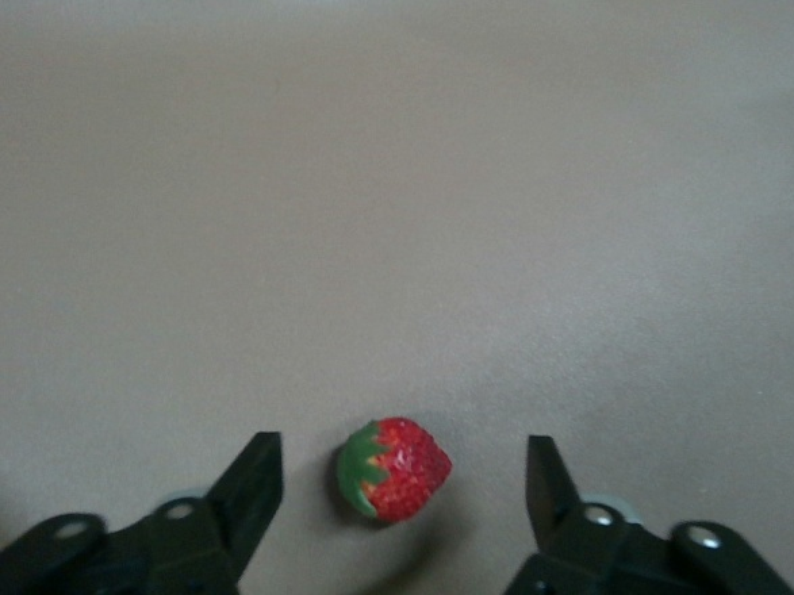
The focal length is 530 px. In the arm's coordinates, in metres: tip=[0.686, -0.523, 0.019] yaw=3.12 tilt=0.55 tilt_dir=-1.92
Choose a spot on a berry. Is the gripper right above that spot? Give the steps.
Berry: pixel (394, 468)
Going straight down, the gripper lands at: (404, 474)
Gap right in the picture ≈ -0.003 m
Gap up in the picture ≈ 0.002 m
Picture right, in the arm's axes = (cos(yaw), sin(yaw)) = (cos(3.12), sin(3.12)) = (-1.000, 0.022)
Picture up, in the arm's axes = (-sin(yaw), cos(yaw)) = (-0.022, -1.000)
Move = gap right × picture right + gap up × picture up = -0.003 × (-1.000, 0.022) + 0.002 × (-0.022, -1.000) = (0.003, -0.002) m
New position = tip + move = (0.686, -0.523) + (0.003, -0.002) = (0.689, -0.525) m
Length of the move = √(0.003² + (-0.002)²) = 0.004 m
Lined up (within 0.02 m)? 0.004 < 0.02, so yes
